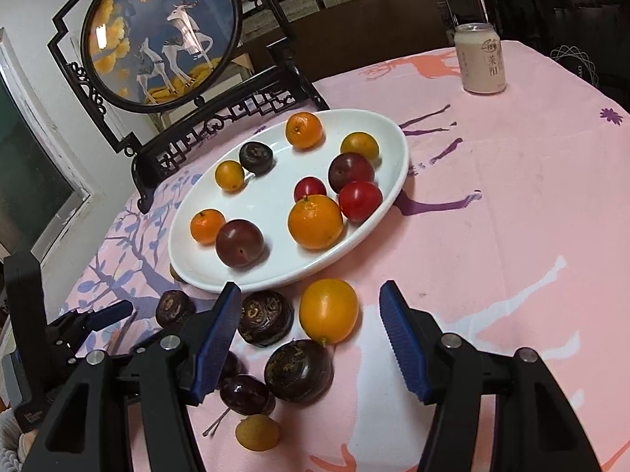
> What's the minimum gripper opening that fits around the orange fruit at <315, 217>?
1.6 in
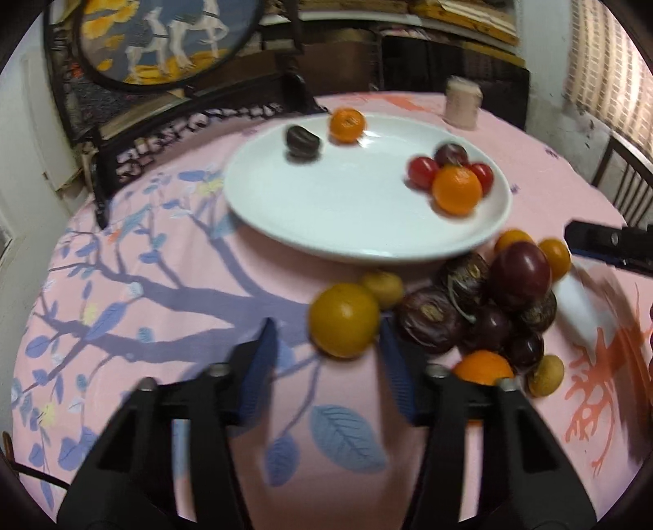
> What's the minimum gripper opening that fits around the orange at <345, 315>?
1.4 in
